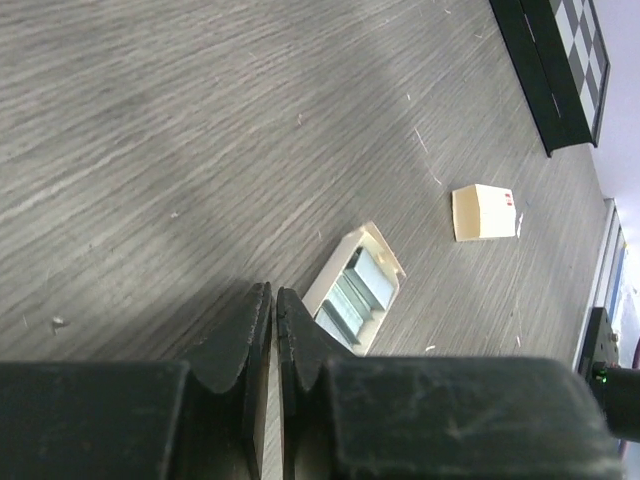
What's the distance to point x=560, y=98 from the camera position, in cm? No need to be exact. Looks like 38 cm.
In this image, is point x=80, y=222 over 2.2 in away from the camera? yep
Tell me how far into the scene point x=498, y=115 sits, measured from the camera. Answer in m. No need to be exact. Its depth is about 0.34 m.
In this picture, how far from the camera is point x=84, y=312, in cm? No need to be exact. Looks like 11 cm.
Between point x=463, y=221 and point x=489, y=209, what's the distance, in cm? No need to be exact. 2 cm or so.
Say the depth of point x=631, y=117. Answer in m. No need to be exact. That's 0.55 m.
